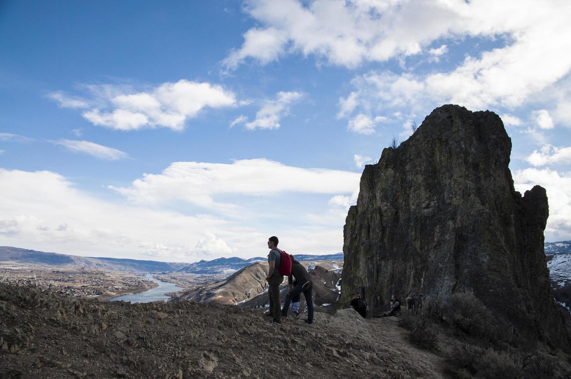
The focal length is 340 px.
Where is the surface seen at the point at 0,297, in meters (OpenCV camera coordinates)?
(-4.96, 1.89, 5.89)

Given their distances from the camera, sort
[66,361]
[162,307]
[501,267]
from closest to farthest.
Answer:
[66,361]
[162,307]
[501,267]

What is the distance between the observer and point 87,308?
6.52 m

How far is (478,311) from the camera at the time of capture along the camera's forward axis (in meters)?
17.7

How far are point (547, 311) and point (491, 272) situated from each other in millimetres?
9230

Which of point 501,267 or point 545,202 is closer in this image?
point 501,267

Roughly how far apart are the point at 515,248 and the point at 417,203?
8955 millimetres

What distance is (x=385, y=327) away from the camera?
46.3ft

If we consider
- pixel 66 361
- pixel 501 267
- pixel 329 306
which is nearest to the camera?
pixel 66 361

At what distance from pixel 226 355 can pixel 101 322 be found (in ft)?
7.56

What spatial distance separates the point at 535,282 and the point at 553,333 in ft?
13.3

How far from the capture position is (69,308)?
6.20m

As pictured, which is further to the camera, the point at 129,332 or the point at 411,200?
the point at 411,200

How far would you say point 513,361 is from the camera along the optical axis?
1070 cm

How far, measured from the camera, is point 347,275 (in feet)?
144

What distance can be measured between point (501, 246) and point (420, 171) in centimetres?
1105

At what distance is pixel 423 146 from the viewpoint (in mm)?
34594

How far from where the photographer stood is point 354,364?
7.62 meters

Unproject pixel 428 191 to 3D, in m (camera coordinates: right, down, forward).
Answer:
(13.90, 0.17, 32.81)

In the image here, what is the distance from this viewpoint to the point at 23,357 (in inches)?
175

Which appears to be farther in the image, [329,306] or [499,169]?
[329,306]

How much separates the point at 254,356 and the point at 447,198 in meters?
28.1

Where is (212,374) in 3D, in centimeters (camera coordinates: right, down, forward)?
(-117, 297, 543)
